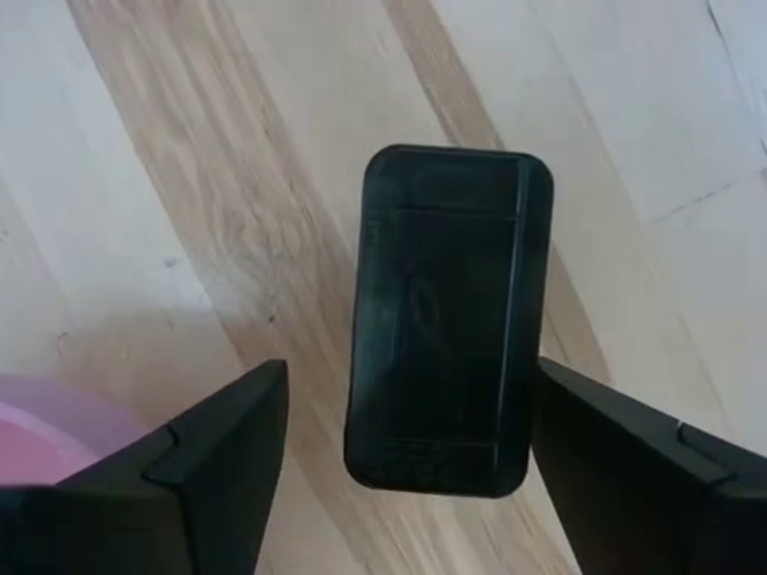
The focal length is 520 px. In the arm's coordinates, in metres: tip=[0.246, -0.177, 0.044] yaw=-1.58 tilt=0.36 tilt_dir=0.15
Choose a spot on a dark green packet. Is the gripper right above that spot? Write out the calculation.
Dark green packet: pixel (446, 321)
Spot straight below the gripper: (413, 382)
Offset right in the image ≈ 0.004 m
Offset up in the image ≈ 0.015 m
Image right, in the arm's axes = (cos(yaw), sin(yaw)) = (cos(-1.58), sin(-1.58)) = (-0.009, -1.000)
Image up, in the arm's axes = (-sin(yaw), cos(yaw)) = (1.000, -0.009)
Move = offset right × image right + offset up × image up = 0.004 × (-0.009, -1.000) + 0.015 × (1.000, -0.009) = (0.015, -0.004) m
New position = tip + move = (0.246, -0.177) + (0.015, -0.004) = (0.261, -0.181) m
Length of the move = √(0.015² + (-0.004)²) = 0.016 m
Lined up (within 0.02 m)? 0.016 < 0.02, so yes
